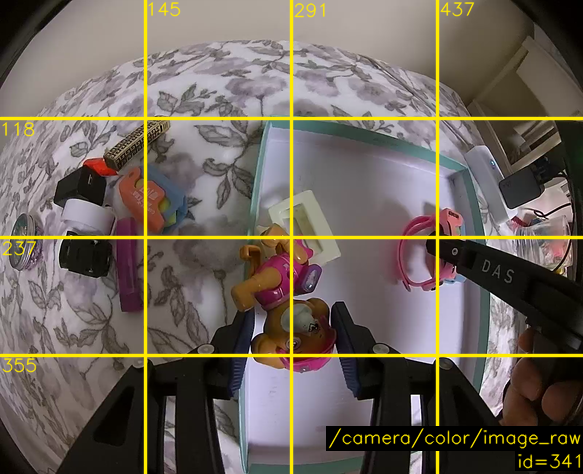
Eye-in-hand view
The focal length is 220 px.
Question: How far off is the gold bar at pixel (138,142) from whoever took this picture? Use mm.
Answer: 159 mm

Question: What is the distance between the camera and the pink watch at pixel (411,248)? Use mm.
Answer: 187 mm

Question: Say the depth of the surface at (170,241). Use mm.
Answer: 166 mm

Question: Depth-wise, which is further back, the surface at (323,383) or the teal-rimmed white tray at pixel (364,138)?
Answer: the teal-rimmed white tray at pixel (364,138)

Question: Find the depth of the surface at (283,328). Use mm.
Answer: 106 mm

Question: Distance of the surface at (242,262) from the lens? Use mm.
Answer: 169 mm

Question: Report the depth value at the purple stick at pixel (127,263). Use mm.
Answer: 150 mm

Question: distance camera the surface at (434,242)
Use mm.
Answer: 148 mm

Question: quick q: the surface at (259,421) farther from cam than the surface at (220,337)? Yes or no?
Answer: yes

